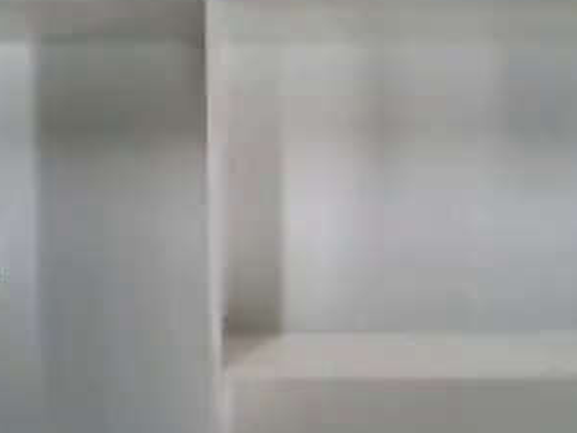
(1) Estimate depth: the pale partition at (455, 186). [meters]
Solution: 0.169
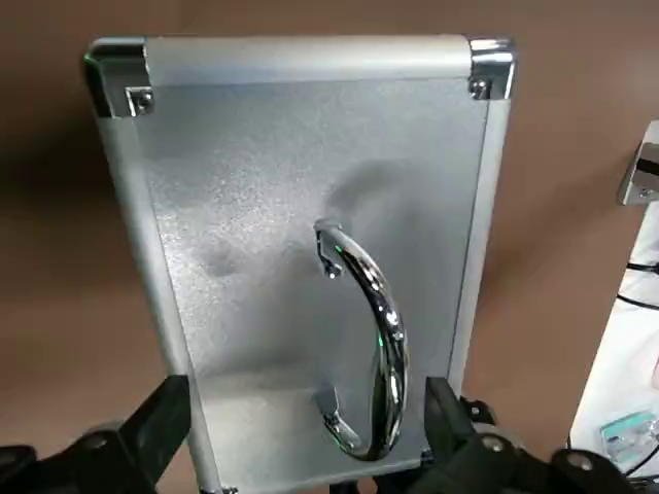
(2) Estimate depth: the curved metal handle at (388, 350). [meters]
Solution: 0.146
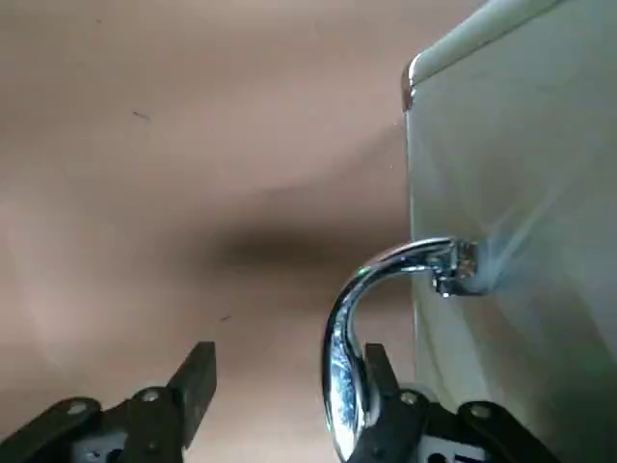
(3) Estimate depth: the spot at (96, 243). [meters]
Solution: 0.366
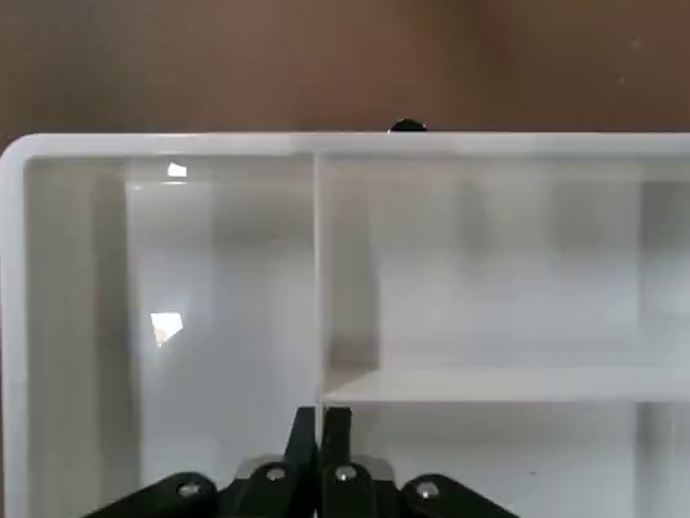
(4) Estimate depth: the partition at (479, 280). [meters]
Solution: 0.167
